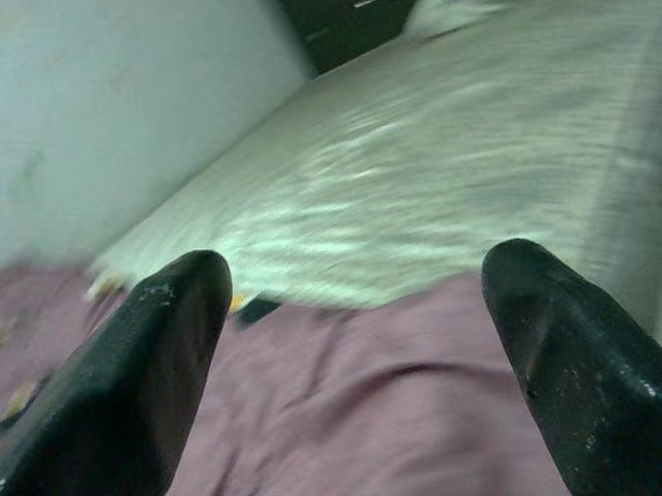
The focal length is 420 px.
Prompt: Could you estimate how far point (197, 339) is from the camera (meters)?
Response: 0.082

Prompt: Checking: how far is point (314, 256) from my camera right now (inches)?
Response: 18.8

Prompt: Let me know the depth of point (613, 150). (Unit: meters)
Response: 0.345

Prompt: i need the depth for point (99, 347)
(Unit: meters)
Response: 0.061

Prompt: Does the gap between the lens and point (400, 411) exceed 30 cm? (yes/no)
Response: no

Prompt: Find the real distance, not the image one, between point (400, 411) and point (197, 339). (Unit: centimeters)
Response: 18.1

